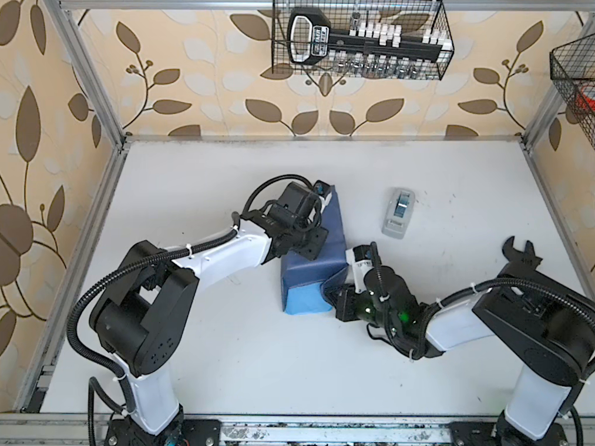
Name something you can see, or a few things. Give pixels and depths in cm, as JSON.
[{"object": "black socket set holder", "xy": [367, 46], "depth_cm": 84.6}]
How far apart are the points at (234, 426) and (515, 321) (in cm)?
54.4
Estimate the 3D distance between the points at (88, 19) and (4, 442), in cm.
86.7
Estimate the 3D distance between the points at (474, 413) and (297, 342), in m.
0.36
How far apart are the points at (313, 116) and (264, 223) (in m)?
0.59
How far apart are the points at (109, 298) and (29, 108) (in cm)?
58.3
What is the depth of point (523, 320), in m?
0.49
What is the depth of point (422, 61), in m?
0.87
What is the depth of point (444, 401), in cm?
81.2
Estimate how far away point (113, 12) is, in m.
0.97
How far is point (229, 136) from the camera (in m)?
1.26
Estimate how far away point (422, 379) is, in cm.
83.2
